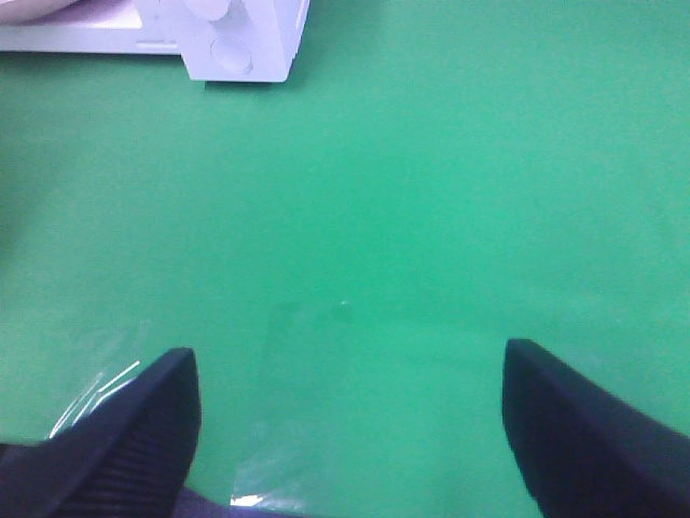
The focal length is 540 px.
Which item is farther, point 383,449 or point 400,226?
point 400,226

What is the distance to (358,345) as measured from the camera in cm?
36.8

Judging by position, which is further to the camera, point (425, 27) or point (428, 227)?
point (425, 27)

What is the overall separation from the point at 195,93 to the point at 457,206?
0.269 meters

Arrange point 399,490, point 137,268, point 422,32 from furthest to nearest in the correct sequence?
point 422,32
point 137,268
point 399,490

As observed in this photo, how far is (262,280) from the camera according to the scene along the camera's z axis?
1.311 ft

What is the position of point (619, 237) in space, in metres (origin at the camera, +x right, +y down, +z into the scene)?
(0.202, -0.001, 0.401)

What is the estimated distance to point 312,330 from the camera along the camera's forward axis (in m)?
0.376

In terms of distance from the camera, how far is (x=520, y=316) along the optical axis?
1.221 feet

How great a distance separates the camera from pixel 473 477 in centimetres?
32.0

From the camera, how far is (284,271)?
0.402 meters

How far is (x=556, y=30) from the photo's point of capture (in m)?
0.524

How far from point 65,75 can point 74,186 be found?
146mm

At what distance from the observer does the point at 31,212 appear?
0.447 metres

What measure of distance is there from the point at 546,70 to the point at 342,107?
0.624 feet

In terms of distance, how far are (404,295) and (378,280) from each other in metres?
0.022

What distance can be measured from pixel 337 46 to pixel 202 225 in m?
0.230

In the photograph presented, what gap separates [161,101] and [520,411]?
0.477 meters

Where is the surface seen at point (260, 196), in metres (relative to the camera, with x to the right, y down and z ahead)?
(-0.069, -0.035, 0.440)

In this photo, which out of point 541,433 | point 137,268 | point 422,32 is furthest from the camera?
point 422,32

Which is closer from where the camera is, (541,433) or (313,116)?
(541,433)

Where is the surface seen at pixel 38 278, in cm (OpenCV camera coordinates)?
(-23.2, 3.0, 41.2)

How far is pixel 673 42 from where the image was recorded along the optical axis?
20.07 inches
